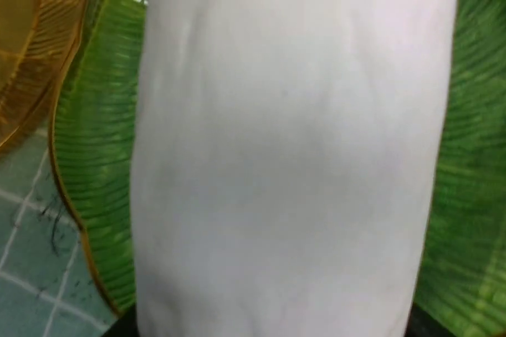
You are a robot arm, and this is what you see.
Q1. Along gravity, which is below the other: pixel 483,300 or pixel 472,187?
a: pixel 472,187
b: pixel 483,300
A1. a

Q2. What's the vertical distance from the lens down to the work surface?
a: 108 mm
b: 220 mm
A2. b

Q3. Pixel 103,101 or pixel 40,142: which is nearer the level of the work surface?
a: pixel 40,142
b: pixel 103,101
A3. a

